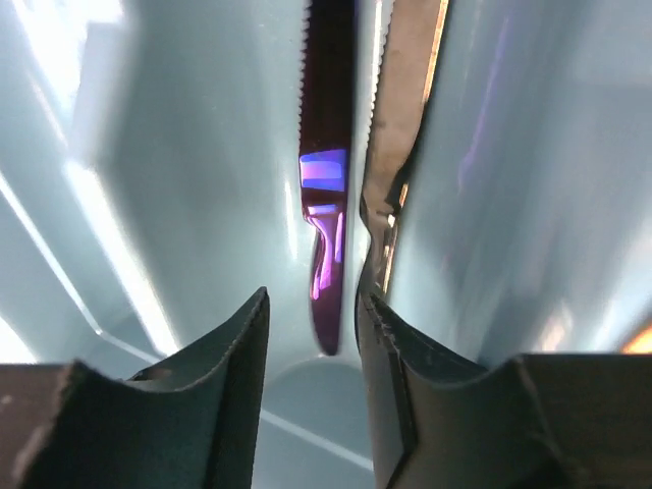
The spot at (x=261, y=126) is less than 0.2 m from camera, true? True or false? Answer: true
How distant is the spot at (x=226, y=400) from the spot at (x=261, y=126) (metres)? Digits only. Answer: 0.118
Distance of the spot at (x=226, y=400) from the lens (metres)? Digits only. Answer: 0.074
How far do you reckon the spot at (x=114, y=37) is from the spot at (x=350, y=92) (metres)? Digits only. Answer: 0.073
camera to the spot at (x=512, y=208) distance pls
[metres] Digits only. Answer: 0.140
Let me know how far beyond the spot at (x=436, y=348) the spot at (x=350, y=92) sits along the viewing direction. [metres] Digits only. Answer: 0.048
